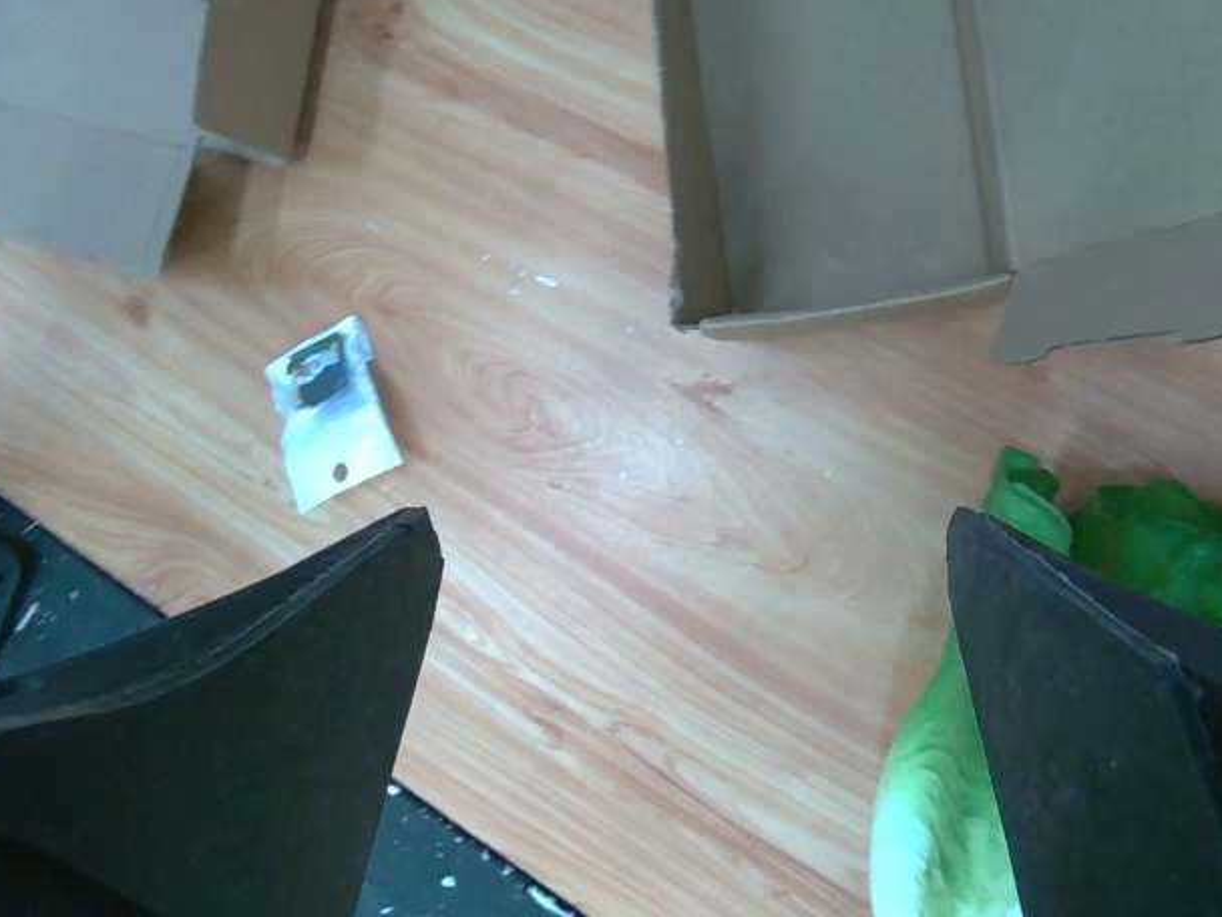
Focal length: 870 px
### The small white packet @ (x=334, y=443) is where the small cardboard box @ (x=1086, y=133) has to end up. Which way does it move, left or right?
left

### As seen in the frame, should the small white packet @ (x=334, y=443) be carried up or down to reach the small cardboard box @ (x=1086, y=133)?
up

